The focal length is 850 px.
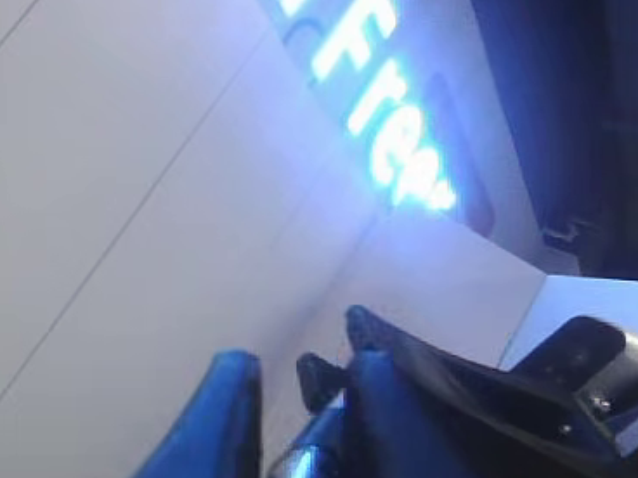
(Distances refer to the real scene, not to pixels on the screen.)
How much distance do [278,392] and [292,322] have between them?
13.5 centimetres

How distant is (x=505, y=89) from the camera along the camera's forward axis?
2.698 m

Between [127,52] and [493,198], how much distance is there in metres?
1.913

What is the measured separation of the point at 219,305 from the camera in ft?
4.801

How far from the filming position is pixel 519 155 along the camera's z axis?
2.909 meters

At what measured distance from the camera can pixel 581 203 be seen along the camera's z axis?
3.398 metres

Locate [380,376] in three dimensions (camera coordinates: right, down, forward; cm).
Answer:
(0.8, 1.8, 11.1)

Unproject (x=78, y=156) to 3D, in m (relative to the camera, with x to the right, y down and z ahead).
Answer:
(-0.329, -0.113, 1.151)

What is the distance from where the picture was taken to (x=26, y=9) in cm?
102.9

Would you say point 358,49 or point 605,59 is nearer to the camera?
point 358,49

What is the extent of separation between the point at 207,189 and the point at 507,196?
1.785 meters

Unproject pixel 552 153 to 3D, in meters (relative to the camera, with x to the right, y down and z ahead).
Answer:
(0.837, -0.310, 3.102)

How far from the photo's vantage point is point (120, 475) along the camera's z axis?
142.8cm

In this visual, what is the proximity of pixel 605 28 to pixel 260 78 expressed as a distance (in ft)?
6.332

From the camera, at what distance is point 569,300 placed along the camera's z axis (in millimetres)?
1550

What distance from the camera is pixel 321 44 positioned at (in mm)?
1983

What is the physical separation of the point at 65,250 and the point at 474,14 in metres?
1.624

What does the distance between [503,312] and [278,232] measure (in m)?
0.437

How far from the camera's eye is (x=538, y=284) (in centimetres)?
158.9

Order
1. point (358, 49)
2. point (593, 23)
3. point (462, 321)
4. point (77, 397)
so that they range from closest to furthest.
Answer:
point (77, 397) < point (462, 321) < point (358, 49) < point (593, 23)

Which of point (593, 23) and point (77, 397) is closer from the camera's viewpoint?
point (77, 397)

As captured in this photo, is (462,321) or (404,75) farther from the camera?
(404,75)

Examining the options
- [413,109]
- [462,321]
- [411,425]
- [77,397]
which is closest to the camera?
[411,425]
